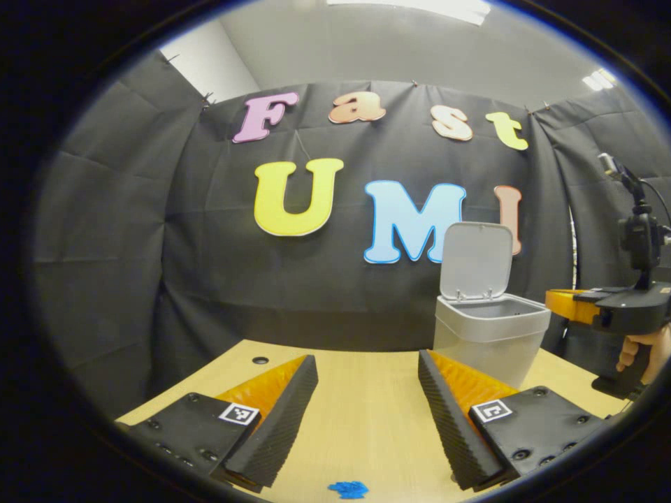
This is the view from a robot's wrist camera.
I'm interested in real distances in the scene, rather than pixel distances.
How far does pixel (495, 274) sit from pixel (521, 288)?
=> Pixel (521, 288) and pixel (495, 274) sit about 39.0 cm from each other.
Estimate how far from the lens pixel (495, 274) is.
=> Measured from the camera, pixel (495, 274) is 49.8 cm away.
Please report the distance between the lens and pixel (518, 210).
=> The camera is separated from pixel (518, 210) by 69.2 cm.
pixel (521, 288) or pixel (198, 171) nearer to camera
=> Between pixel (521, 288) and pixel (198, 171), the one closer to the camera is pixel (521, 288).
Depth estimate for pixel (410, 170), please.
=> Seen from the camera, pixel (410, 170) lies at a depth of 77.4 cm.
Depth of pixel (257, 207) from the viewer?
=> Looking through the camera, pixel (257, 207) is about 83.4 cm away.
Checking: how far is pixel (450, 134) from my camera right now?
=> Pixel (450, 134) has a depth from the camera of 75.2 cm.
